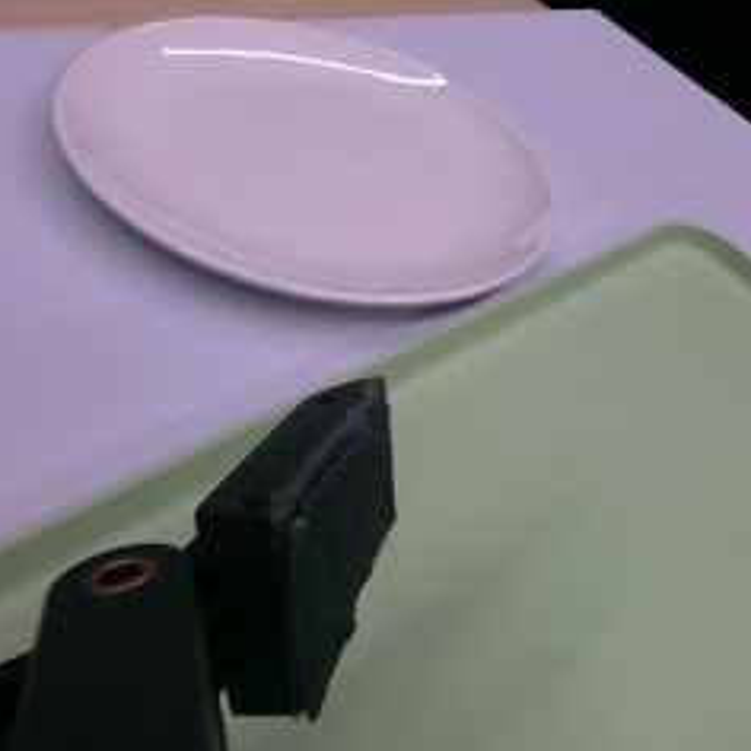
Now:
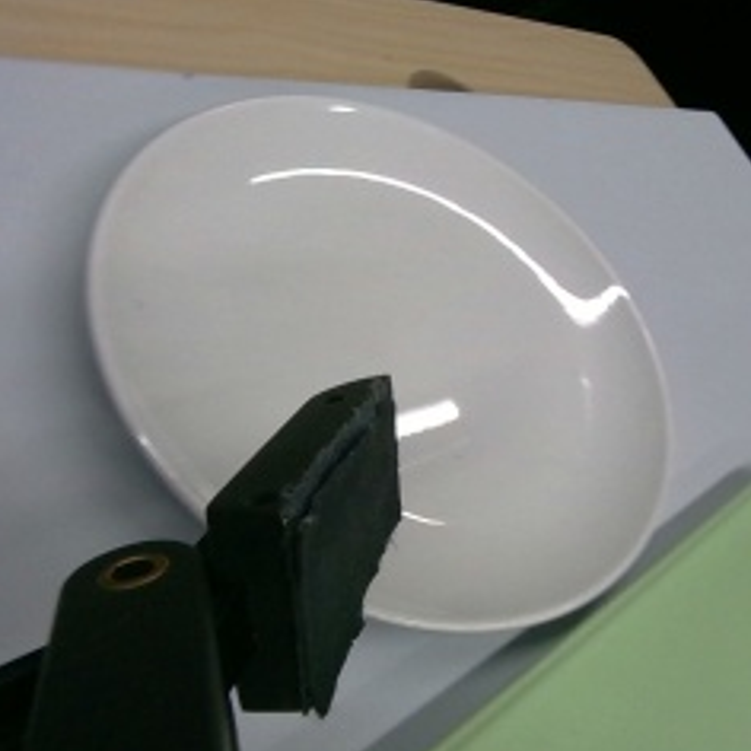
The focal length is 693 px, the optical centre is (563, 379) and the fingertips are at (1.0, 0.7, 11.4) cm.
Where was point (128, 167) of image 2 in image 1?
[67, 63]
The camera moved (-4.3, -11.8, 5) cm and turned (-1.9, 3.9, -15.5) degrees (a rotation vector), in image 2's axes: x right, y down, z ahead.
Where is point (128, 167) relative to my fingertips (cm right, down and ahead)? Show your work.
Same point in image 1: (67, 63)
Lens distortion: small
Corrected for the turn = (67, 63) rotated by (1.9, -3.9, 15.5) degrees = (97, -118)
Shift in y = -118 - 167 = -285 px
Pixels from centre = -118 - 379 = -497 px
Depth = (focal length * move down - pixels from centre * move ahead) / shift = (693 * (-11.8) - (-497) * 5) / (-285) = (-8177.4 - (-2485)) / (-285) = -5692.4 / (-285) = 20.0 cm
Right of the camera ≈ -12.7 cm
Down from the camera ≈ -6.2 cm
From the fingertips = (right, down, depth) - fingertips = (-12.7, -6.2, 20.0) - (1.0, 0.7, 11.4) = (-13.7, -6.9, 8.6) cm
Is that point where the fingertips would close? no
